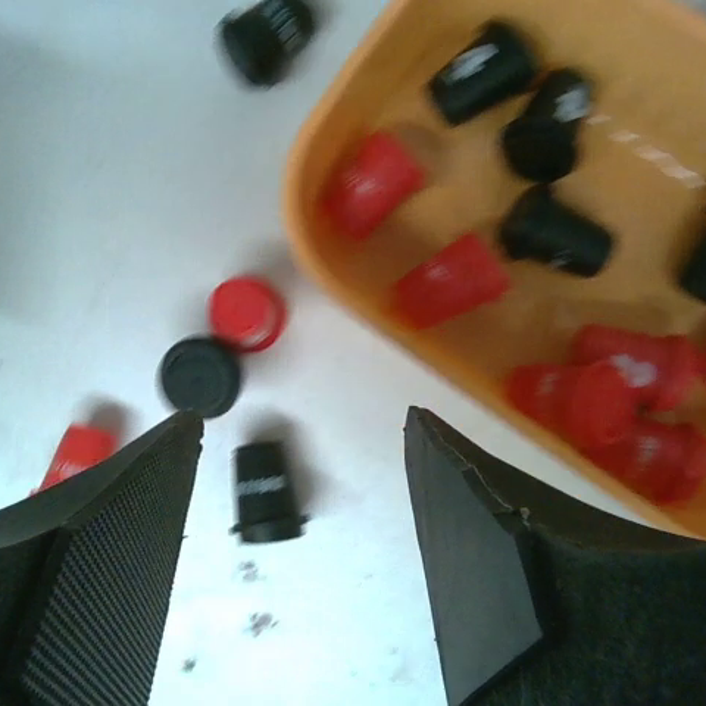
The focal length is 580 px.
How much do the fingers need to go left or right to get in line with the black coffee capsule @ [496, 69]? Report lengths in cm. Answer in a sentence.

Relative to the jaws, the side-to-side position of the black coffee capsule @ [496, 69] is 8.9 cm to the right.

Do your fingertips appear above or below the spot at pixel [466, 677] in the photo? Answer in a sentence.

In the photo, the fingertips are above the spot at pixel [466, 677].

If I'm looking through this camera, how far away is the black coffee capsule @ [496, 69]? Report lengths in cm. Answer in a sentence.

Along the camera's viewing axis, the black coffee capsule @ [496, 69] is 24.8 cm out.

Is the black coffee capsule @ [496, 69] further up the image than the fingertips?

Yes.

